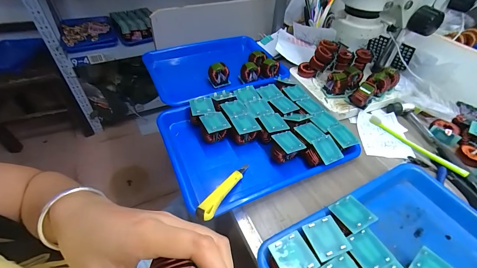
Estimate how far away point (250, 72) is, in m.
0.581
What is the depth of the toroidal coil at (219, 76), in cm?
57.8
